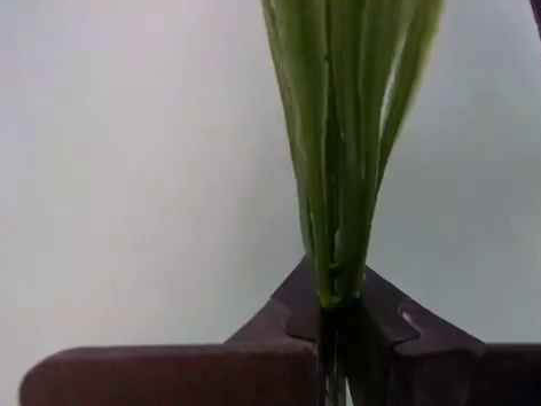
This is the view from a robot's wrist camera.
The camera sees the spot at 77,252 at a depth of 225 mm.
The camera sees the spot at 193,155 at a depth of 260 mm.
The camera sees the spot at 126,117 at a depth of 262 mm.
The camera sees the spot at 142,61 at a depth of 280 mm.
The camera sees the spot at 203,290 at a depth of 228 mm.
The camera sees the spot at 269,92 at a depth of 291 mm.
